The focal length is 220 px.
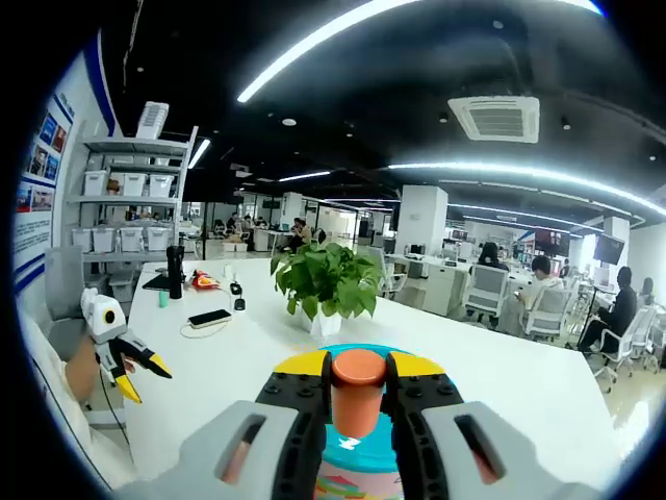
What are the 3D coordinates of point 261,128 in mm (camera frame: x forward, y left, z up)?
(3150, 1571, 2209)

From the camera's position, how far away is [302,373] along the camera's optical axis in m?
0.079

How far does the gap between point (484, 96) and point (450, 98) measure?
15.78 inches

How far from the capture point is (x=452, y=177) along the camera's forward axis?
458.7 centimetres

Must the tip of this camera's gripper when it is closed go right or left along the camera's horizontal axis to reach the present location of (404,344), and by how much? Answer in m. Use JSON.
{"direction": "right", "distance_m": 0.172}

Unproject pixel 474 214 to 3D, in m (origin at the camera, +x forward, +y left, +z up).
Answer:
(5.430, -3.478, 1.140)

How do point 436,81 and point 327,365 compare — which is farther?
point 436,81

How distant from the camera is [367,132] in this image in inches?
122.68

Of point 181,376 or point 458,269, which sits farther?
point 458,269

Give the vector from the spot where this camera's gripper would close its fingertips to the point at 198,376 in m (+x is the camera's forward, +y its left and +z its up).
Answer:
(0.233, 0.372, -0.233)

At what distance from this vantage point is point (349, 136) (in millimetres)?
3345

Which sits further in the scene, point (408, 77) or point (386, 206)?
point (386, 206)

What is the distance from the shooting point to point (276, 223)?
600.4cm

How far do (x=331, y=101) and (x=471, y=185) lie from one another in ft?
13.518

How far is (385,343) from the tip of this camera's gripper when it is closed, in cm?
62.5

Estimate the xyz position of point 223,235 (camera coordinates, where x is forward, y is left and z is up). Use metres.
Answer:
(5.973, 3.988, 0.575)

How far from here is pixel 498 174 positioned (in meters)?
3.670

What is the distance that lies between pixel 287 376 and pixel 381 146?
404.9cm

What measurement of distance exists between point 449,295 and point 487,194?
3.774 metres

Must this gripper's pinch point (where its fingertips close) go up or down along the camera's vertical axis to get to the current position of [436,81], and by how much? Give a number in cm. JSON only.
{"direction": "up", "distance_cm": 179.7}

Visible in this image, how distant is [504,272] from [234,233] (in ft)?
21.749

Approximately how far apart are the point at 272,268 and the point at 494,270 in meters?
2.416

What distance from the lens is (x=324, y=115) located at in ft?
8.823

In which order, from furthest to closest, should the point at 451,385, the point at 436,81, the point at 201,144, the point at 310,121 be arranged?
the point at 201,144
the point at 310,121
the point at 436,81
the point at 451,385

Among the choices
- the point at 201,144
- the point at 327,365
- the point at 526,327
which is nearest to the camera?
the point at 327,365

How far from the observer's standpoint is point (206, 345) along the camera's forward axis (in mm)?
493

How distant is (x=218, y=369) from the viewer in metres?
0.412
